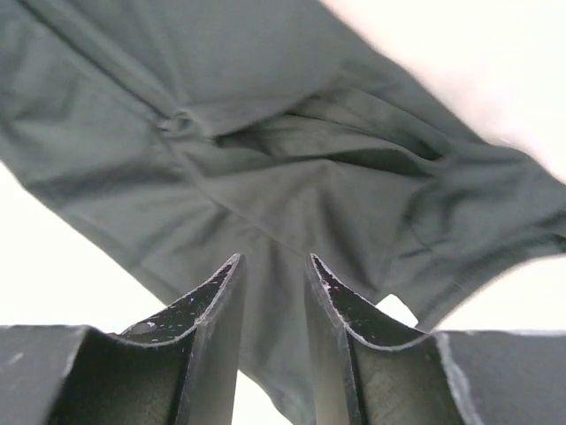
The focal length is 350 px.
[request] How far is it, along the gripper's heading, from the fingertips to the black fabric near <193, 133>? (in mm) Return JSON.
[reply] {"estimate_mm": 107}
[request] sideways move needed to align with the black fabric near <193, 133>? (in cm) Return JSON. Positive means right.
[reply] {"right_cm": -5.5}
